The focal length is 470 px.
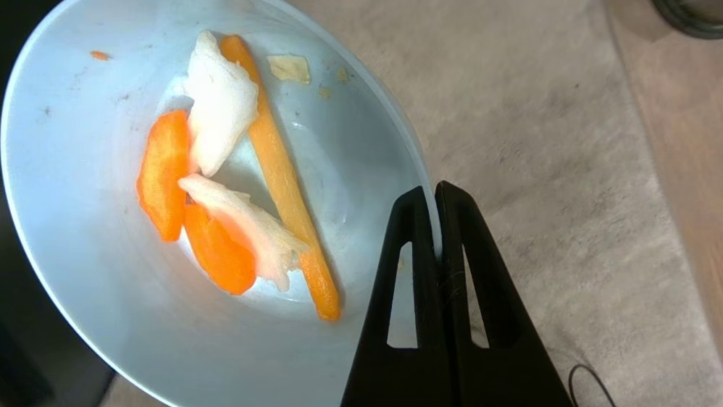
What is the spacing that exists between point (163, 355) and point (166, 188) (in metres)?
0.050

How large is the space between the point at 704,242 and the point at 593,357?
271mm

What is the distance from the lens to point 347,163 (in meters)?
0.146

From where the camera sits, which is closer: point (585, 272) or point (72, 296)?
point (72, 296)

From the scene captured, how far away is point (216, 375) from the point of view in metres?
0.142

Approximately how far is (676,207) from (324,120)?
774 millimetres

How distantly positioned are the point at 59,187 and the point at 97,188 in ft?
0.034

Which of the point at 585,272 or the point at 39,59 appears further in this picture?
the point at 585,272

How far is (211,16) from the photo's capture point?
0.416 feet

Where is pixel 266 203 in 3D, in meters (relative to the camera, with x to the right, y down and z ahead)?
(-0.030, 0.000, 0.153)

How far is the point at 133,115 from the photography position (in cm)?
14.7

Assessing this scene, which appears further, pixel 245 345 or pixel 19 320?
pixel 19 320

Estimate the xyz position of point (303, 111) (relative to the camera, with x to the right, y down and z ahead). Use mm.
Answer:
(-18, -28, 146)

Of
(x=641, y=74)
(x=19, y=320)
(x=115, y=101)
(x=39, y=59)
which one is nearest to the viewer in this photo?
(x=39, y=59)

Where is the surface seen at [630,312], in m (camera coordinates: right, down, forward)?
(0.470, 0.190, 0.781)

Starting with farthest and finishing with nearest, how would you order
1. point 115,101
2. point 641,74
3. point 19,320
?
1. point 641,74
2. point 19,320
3. point 115,101

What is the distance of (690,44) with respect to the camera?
655 millimetres

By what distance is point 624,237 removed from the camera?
74.6cm

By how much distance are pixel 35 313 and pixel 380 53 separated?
53.2 centimetres

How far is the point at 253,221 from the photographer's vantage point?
5.63 inches

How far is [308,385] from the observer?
5.39 inches

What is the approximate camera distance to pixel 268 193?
0.500 ft
